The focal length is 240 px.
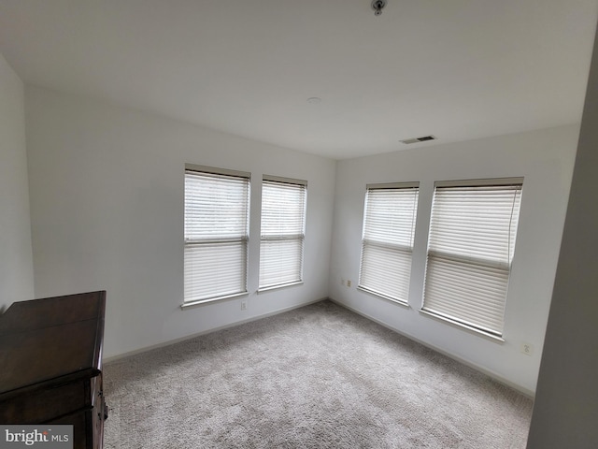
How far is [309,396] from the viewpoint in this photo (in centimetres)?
201

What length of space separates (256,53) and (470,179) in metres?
2.43

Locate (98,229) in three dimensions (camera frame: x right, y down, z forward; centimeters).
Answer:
(-182, 5, 214)

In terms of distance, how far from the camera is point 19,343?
3.50ft

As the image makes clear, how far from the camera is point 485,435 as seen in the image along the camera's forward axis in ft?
5.66

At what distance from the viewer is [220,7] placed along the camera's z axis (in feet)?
3.36

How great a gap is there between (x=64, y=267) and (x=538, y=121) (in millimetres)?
4198

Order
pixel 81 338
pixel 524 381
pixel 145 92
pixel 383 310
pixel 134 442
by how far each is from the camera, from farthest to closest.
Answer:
pixel 383 310 > pixel 524 381 > pixel 145 92 > pixel 134 442 > pixel 81 338

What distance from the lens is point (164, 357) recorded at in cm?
240

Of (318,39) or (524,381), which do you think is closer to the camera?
(318,39)

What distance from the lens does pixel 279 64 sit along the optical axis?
4.59 feet

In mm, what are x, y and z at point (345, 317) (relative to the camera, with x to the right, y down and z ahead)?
(688, 1382, 3500)

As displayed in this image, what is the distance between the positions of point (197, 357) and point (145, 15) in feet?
8.91

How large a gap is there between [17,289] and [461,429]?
10.9 feet

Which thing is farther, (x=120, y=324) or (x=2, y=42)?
(x=120, y=324)

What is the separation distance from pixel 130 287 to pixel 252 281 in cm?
136

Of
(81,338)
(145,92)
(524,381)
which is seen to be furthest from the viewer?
(524,381)

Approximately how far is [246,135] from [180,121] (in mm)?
695

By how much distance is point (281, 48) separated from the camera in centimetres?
126

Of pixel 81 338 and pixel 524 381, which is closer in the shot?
pixel 81 338

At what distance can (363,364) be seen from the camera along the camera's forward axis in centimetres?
245

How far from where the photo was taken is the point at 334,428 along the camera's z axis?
1.72 metres

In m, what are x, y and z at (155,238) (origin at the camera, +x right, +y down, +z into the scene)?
(-1.47, 0.14, 2.42)
